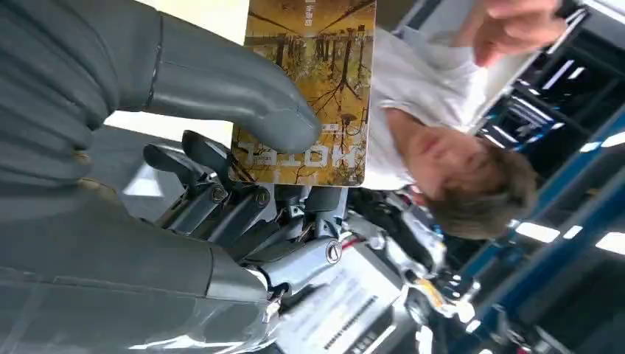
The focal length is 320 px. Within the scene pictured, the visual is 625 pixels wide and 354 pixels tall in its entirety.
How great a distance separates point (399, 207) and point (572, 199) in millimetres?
2807

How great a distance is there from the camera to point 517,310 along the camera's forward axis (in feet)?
10.990

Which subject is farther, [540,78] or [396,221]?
[540,78]

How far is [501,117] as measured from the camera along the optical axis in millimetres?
5513

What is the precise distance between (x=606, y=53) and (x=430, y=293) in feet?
17.129

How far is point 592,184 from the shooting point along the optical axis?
11.362 feet

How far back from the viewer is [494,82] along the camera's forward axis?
2602mm

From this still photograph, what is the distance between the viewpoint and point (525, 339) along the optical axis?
70.13 inches

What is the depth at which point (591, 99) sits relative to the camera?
485.2cm

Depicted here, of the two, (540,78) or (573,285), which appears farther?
(540,78)

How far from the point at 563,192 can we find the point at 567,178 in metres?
0.155

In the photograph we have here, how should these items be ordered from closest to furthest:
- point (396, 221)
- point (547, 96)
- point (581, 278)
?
point (396, 221) < point (581, 278) < point (547, 96)

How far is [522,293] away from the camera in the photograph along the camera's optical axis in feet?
10.906

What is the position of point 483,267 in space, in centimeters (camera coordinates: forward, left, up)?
(377.0, -202.5, -104.6)

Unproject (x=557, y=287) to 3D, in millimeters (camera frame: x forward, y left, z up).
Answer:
(3137, -2432, -1072)

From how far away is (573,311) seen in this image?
9.363 ft

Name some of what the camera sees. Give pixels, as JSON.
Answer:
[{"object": "card", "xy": [309, 88]}]

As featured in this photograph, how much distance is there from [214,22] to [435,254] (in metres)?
1.796
